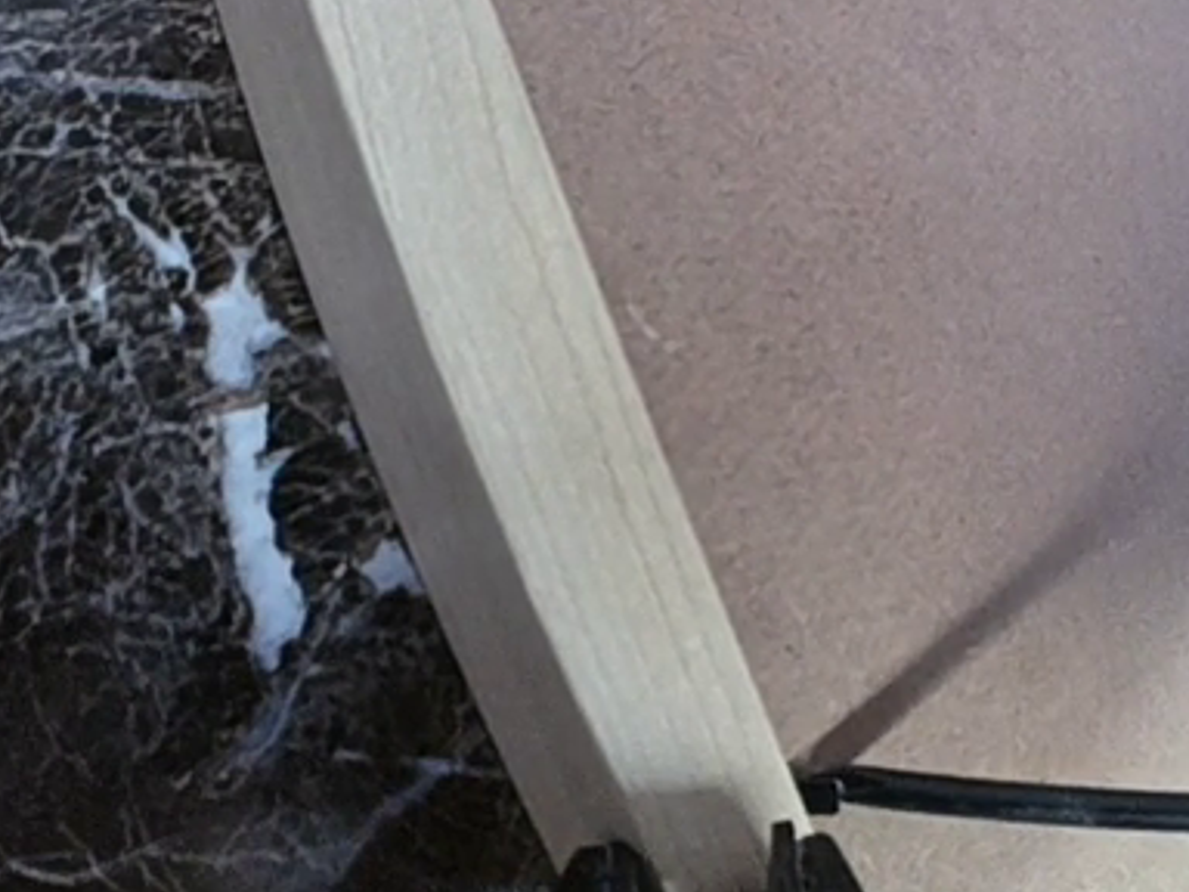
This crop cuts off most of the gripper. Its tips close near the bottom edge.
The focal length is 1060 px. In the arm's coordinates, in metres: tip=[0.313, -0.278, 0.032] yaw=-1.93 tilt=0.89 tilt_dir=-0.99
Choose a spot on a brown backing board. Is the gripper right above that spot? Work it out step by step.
Brown backing board: at (992, 215)
Where the gripper would land: (704, 883)
Offset right in the picture ~ 0.056 m
Offset up in the picture ~ 0.080 m
Picture right, in the arm's axes = (cos(yaw), sin(yaw)) = (cos(-1.93), sin(-1.93)) = (-0.352, -0.936)
Picture up, in the arm's axes = (-sin(yaw), cos(yaw)) = (0.936, -0.352)
Move = offset right * picture right + offset up * picture up = 0.056 * (-0.352, -0.936) + 0.080 * (0.936, -0.352) = (0.055, -0.081) m
New position = tip + move = (0.313, -0.278) + (0.055, -0.081) = (0.368, -0.359) m
Length of the move = sqrt(0.055**2 + (-0.081)**2) = 0.098 m
Lined up (within 0.02 m)? 0.098 >= 0.02, so no
